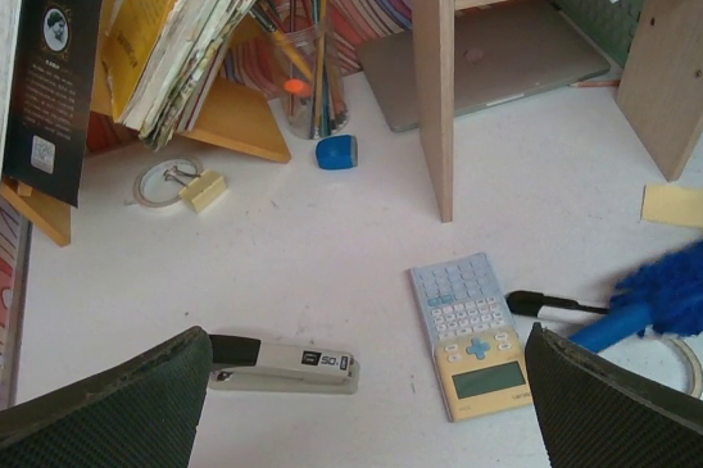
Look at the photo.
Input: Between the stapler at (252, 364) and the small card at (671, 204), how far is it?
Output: 45.7 centimetres
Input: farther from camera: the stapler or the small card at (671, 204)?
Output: the small card
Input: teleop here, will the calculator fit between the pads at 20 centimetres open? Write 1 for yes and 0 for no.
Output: 1
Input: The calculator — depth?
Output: 45.1 centimetres
